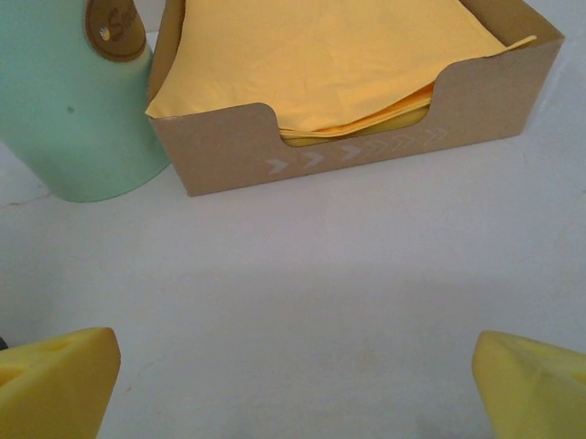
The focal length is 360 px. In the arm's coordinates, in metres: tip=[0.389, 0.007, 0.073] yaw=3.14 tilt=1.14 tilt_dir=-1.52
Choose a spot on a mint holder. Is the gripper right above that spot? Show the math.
Mint holder: pixel (70, 101)
Where the gripper would land: (314, 400)
Offset right in the image ≈ -0.115 m
Offset up in the image ≈ 0.125 m
Image right, in the arm's axes = (cos(yaw), sin(yaw)) = (cos(3.14), sin(3.14)) = (-1.000, 0.002)
Image up, in the arm's axes = (-sin(yaw), cos(yaw)) = (-0.002, -1.000)
Move = offset right × image right + offset up × image up = -0.115 × (-1.000, 0.002) + 0.125 × (-0.002, -1.000) = (0.115, -0.125) m
Target = tip + move = (0.389, 0.007) + (0.115, -0.125) = (0.504, -0.118) m
Length of the move = √(0.115² + (-0.125)²) = 0.170 m
Lined up (within 0.02 m)? 0.170 ≥ 0.02, so no
